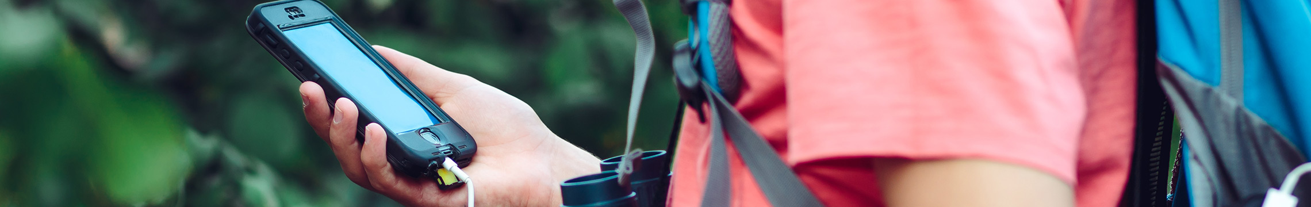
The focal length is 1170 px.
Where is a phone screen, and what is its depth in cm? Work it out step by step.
Location: (359, 77)
Opposite edges: (298, 27), (426, 126)
Span in pixels = √((426 − 298)² + (126 − 27)²) = 162 px
Actual span ≈ 8.5 cm
Distance = focal length × actual span ÷ span in pixels = 1170 × 8.5 ÷ 162 = 61.4 cm
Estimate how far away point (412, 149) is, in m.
0.579
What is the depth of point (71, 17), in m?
0.705
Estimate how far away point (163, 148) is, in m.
0.693
